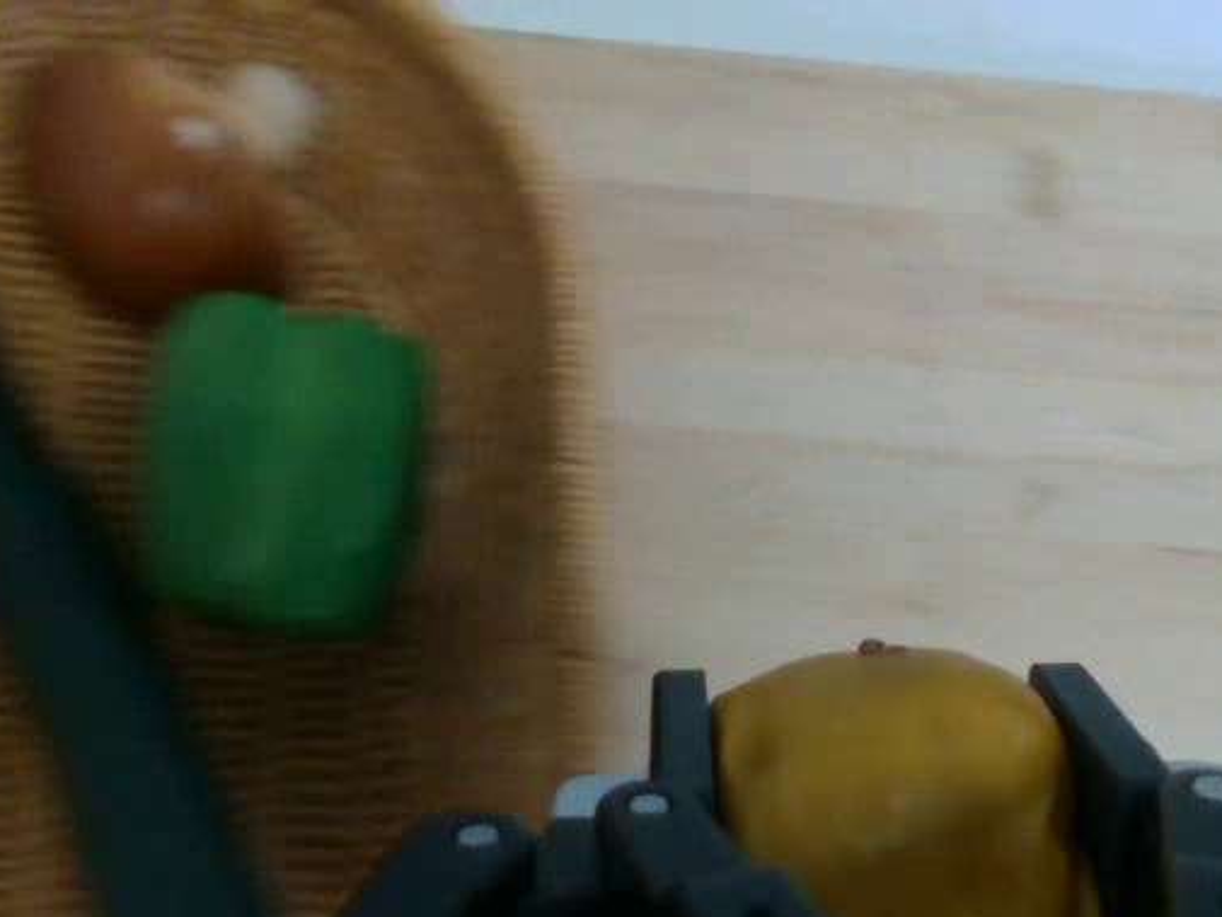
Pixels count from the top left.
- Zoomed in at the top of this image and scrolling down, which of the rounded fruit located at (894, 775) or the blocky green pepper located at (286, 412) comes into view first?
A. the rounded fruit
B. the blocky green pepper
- B
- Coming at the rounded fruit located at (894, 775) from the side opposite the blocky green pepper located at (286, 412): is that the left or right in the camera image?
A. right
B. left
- A
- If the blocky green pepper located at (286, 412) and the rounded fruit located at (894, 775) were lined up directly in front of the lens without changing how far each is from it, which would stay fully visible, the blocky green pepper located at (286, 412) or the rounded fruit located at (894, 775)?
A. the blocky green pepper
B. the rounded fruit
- B
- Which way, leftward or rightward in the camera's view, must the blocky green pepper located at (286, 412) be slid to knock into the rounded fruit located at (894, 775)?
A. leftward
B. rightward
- B
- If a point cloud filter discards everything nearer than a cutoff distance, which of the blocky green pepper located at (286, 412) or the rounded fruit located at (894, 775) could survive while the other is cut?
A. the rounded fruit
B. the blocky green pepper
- B
